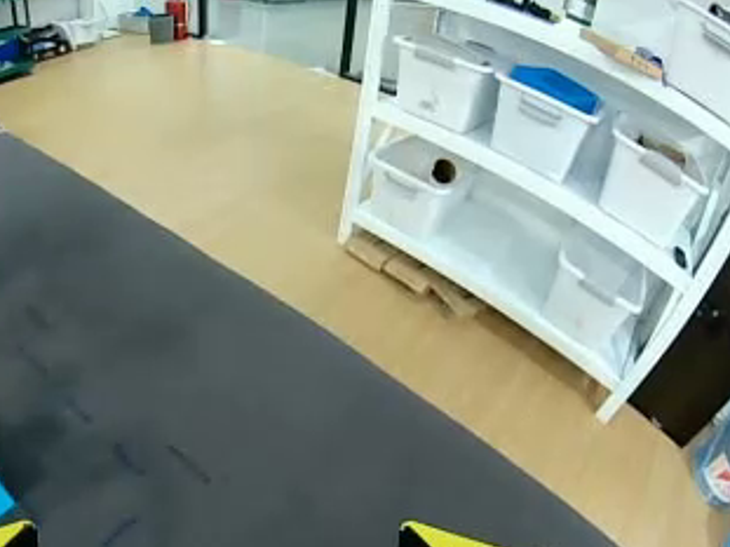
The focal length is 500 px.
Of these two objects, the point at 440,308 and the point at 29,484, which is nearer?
the point at 29,484

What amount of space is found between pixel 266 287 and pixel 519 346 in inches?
33.65

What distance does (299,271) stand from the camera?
1.653m

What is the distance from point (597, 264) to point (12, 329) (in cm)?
147.8

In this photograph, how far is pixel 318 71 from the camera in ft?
11.040

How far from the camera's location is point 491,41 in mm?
1580

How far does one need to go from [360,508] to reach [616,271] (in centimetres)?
133.8

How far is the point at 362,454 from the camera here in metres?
0.371

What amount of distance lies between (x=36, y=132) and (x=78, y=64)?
1.231 metres

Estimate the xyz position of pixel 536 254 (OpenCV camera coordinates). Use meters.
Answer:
(0.616, -0.083, 1.705)

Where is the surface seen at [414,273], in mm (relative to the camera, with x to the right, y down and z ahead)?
(167, -3, 1681)

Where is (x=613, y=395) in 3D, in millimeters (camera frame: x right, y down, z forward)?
(796, 331, 1381)

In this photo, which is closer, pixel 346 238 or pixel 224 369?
pixel 224 369

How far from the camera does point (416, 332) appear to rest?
1.542m

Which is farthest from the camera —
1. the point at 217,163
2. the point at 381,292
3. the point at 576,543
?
the point at 217,163

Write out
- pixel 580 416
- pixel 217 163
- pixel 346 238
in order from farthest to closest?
pixel 217 163 → pixel 346 238 → pixel 580 416

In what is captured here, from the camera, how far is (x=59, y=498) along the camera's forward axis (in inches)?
10.88

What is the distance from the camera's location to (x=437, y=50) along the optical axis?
1328mm

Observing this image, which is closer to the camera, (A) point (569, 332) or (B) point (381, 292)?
(A) point (569, 332)

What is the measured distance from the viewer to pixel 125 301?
44.0cm

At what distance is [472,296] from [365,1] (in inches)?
94.73

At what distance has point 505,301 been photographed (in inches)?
59.07

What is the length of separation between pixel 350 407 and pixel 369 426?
2.3 cm
